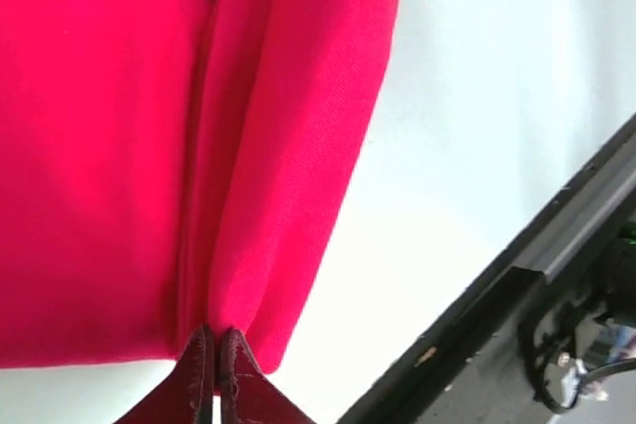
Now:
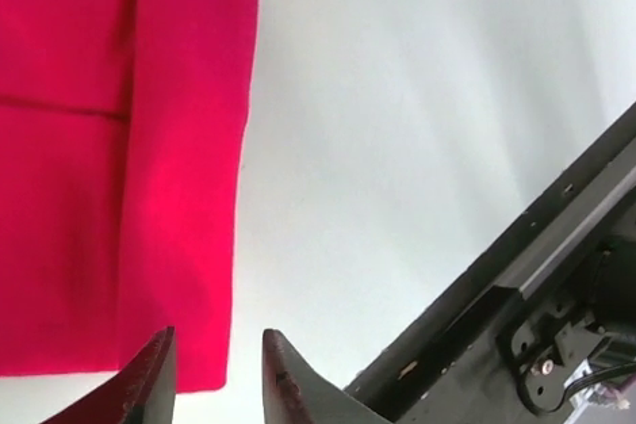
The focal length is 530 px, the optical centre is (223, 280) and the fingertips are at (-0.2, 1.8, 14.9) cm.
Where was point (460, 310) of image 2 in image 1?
[480, 292]
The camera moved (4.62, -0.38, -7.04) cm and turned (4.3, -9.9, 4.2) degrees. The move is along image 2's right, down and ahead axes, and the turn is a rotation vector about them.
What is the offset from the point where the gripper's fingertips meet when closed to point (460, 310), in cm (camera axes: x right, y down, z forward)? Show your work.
Same point in image 1: (480, 292)
Lens distortion: small
Corrected for the turn = (480, 292) rotated by (-4.3, 9.9, -4.2) degrees = (608, 311)
Disparity in x = 608 − 460 = 148 px
Pixels from centre = 608 − 223 = 385 px
Depth = (focal length × move right − pixels from centre × move ahead) ÷ disparity = (530 × 4.62 − 385 × (-7.04)) ÷ 148 = (2448.6 − (-2710.4)) ÷ 148 = 5159 ÷ 148 = 34.9 cm
Right of the camera = (x − centre x) × depth ÷ focal length = (460 − 223) × 34.9 ÷ 530 = 15.6 cm
Down from the camera = (y − centre y) × depth ÷ focal length = (310 − 280) × 34.9 ÷ 530 = 2.0 cm
From the fingertips = (right, down, depth) − fingertips = (15.6, 2.0, 34.9) − (-0.2, 1.8, 14.9) = (15.8, 0.2, 20.0) cm
Would closing now pinch that exact spot? no
